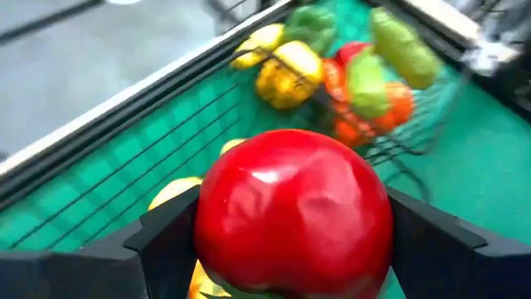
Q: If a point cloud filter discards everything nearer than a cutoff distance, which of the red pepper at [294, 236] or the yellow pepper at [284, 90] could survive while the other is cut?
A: The yellow pepper
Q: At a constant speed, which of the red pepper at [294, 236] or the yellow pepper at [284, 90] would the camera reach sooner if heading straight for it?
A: The red pepper
